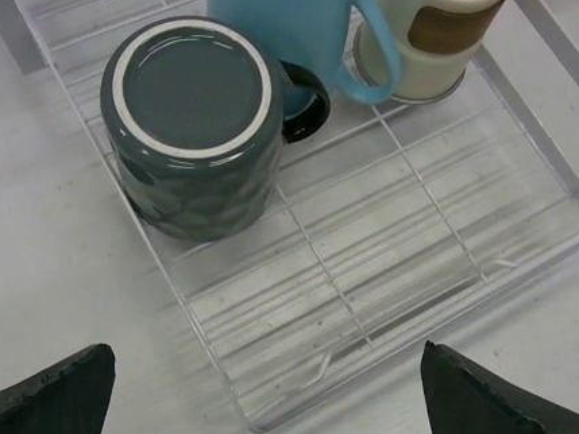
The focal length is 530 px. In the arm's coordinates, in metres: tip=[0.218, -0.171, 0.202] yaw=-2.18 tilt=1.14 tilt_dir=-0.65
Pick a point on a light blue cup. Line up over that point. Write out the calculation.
Light blue cup: pixel (293, 8)
Going straight down, the gripper lands at: (245, 418)
Error right in the picture ≈ 0.014 m
Error up in the picture ≈ 0.179 m
Picture right, in the arm's axes = (cos(yaw), sin(yaw)) = (cos(-2.18), sin(-2.18)) = (-0.572, -0.820)
Picture up, in the arm's axes = (-sin(yaw), cos(yaw)) = (0.820, -0.572)
Move = error right * picture right + error up * picture up = 0.014 * (-0.572, -0.820) + 0.179 * (0.820, -0.572) = (0.139, -0.114) m
Goal = tip + move = (0.218, -0.171) + (0.139, -0.114) = (0.357, -0.285) m
Length of the move = sqrt(0.139^2 + (-0.114)^2) = 0.180 m
Lined up to begin with (within 0.02 m)? 0.180 >= 0.02, so no
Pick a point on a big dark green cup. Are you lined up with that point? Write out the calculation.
Big dark green cup: pixel (192, 93)
Going straight down, the gripper lands at: (245, 418)
Error right in the picture ≈ -0.030 m
Error up in the picture ≈ 0.134 m
Picture right, in the arm's axes = (cos(yaw), sin(yaw)) = (cos(-2.18), sin(-2.18)) = (-0.572, -0.820)
Picture up, in the arm's axes = (-sin(yaw), cos(yaw)) = (0.820, -0.572)
Move = error right * picture right + error up * picture up = -0.030 * (-0.572, -0.820) + 0.134 * (0.820, -0.572) = (0.127, -0.052) m
Goal = tip + move = (0.218, -0.171) + (0.127, -0.052) = (0.345, -0.223) m
Length of the move = sqrt(0.127^2 + (-0.052)^2) = 0.137 m
Lined up (within 0.02 m)? 0.137 >= 0.02, so no
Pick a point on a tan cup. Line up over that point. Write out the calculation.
Tan cup: pixel (440, 8)
Going straight down, the gripper lands at: (245, 418)
Error right in the picture ≈ 0.092 m
Error up in the picture ≈ 0.200 m
Picture right, in the arm's axes = (cos(yaw), sin(yaw)) = (cos(-2.18), sin(-2.18)) = (-0.572, -0.820)
Picture up, in the arm's axes = (-sin(yaw), cos(yaw)) = (0.820, -0.572)
Move = error right * picture right + error up * picture up = 0.092 * (-0.572, -0.820) + 0.200 * (0.820, -0.572) = (0.111, -0.190) m
Goal = tip + move = (0.218, -0.171) + (0.111, -0.190) = (0.329, -0.361) m
Length of the move = sqrt(0.111^2 + (-0.190)^2) = 0.220 m
Lined up to begin with (within 0.02 m)? 0.220 >= 0.02, so no
